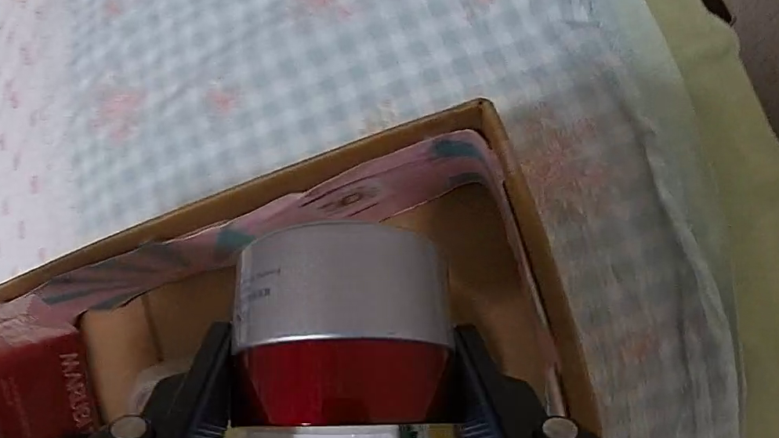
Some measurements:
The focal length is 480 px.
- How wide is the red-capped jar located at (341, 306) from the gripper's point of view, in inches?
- 1.9 in
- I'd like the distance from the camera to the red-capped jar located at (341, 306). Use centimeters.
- 9.4 cm
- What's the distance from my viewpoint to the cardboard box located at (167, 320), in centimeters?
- 27.1 cm
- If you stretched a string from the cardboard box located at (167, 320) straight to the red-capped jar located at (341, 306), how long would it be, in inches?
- 8.3 in
